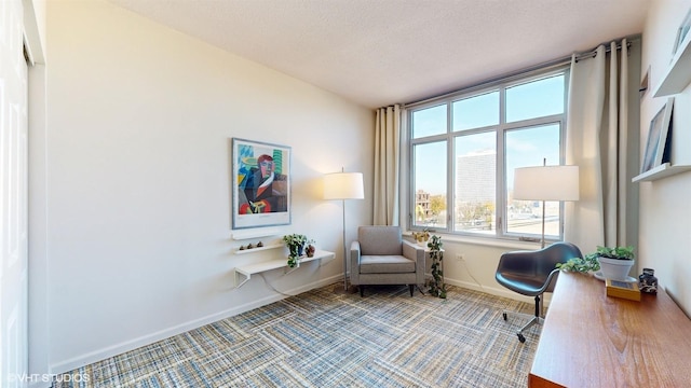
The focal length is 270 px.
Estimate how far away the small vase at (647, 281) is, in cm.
145.6
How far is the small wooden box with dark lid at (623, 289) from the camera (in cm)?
141.8
